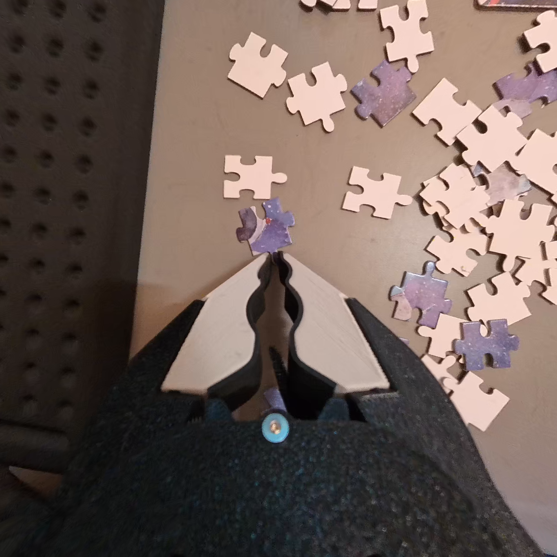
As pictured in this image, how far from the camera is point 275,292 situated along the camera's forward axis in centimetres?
15.6

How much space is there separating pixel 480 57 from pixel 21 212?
296mm

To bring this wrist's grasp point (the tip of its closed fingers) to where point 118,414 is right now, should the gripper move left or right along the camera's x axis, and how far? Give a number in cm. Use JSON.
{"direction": "left", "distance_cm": 3.9}

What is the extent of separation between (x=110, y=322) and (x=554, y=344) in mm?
282

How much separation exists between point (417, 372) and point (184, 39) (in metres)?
0.225

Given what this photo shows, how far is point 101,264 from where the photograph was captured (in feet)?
0.474

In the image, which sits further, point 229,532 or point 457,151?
point 457,151

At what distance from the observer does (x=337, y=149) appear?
0.493 feet

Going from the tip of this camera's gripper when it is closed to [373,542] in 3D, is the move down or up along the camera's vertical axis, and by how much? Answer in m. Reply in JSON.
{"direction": "down", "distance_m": 0.057}

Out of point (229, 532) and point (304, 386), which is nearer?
point (229, 532)

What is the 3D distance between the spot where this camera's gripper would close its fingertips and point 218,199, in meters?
0.054

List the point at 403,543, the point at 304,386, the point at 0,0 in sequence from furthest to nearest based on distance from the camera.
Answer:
the point at 0,0
the point at 304,386
the point at 403,543

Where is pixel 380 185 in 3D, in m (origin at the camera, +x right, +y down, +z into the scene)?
(0.065, -0.059, 0.148)

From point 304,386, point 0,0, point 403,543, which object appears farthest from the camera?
point 0,0

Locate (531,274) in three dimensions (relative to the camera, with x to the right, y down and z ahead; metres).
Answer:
(0.157, -0.002, 0.146)

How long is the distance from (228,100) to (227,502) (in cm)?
19.3

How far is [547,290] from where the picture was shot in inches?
5.73

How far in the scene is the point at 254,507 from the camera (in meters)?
0.041

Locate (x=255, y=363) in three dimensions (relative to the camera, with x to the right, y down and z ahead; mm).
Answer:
(-7, 26, 72)

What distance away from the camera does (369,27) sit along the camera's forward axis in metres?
0.146

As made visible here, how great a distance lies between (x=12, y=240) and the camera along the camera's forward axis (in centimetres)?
14.3

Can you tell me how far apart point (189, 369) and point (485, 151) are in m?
0.198

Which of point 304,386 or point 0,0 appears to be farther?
point 0,0

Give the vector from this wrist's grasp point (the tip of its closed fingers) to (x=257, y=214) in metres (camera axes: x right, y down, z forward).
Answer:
(-0.013, -0.027, 0.003)

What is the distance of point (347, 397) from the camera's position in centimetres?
6.2

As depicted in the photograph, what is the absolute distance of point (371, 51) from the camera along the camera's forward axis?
147 mm

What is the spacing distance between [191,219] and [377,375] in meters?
0.142
